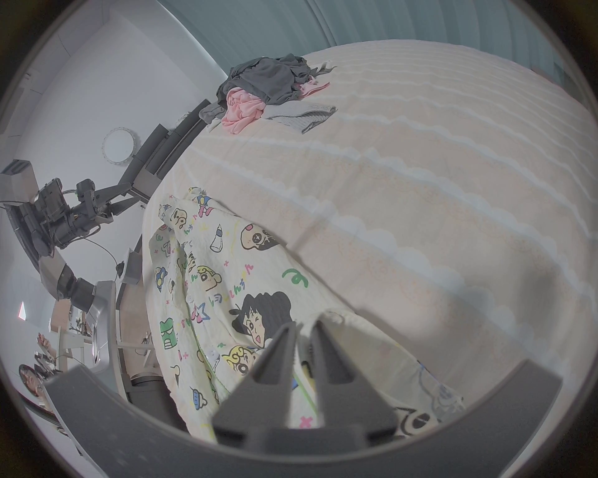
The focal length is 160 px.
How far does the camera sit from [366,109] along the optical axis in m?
0.19

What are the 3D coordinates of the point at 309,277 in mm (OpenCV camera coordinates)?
(8, 29, 122)

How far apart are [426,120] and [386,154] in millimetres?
88

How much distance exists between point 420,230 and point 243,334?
0.578 feet

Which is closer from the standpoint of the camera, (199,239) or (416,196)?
(416,196)

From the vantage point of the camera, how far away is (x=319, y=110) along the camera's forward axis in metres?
0.22

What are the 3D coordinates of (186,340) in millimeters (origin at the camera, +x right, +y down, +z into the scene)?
(-125, 112, 138)

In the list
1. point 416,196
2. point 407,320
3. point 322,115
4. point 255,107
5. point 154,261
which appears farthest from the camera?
point 255,107

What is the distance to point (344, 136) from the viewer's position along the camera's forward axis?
18.2 centimetres

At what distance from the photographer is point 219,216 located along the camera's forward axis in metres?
0.20

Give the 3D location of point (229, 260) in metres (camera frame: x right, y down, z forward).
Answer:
(-0.079, 0.024, 0.175)

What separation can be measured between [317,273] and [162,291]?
28.4cm

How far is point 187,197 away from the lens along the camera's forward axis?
0.29m

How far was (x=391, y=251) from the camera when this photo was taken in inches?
4.35

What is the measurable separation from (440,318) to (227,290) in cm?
18.8

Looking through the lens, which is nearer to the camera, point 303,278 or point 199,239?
point 303,278

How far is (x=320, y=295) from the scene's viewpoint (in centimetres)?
11.2

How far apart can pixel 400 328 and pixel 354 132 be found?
8.50 inches

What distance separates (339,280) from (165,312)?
0.27 metres

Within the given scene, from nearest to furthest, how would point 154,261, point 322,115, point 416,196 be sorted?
point 416,196, point 322,115, point 154,261

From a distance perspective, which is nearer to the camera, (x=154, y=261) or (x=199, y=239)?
(x=199, y=239)

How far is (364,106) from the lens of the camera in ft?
0.64

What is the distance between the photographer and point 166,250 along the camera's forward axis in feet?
0.89
